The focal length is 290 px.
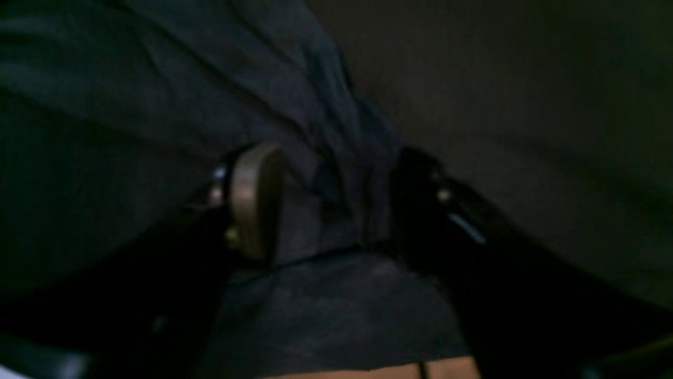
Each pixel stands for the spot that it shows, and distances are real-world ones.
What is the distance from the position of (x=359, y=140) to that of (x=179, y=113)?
4.96 inches

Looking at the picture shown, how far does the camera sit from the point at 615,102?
16.0cm

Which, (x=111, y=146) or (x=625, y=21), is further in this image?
(x=111, y=146)

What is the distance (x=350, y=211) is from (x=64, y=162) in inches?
8.84

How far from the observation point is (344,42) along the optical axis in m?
0.17

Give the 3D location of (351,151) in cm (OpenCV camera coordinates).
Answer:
(0.9, -2.4, 18.5)

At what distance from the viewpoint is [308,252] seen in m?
0.20

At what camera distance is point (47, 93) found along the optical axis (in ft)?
0.67

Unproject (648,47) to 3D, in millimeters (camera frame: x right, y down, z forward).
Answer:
(167, -77, 151)

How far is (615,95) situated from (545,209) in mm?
73

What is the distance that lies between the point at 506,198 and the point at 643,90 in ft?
0.30

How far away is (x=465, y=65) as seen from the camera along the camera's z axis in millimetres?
166

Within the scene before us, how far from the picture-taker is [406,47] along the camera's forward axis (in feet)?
0.55

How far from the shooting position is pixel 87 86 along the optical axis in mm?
202

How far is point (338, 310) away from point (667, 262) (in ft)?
0.70

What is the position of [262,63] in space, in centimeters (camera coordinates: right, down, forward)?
(-4.7, -8.0, 18.3)

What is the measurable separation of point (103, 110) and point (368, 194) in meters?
0.20

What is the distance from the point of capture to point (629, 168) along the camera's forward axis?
6.62 inches

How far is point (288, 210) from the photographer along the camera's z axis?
20.3cm

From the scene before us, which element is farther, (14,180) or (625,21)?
(14,180)
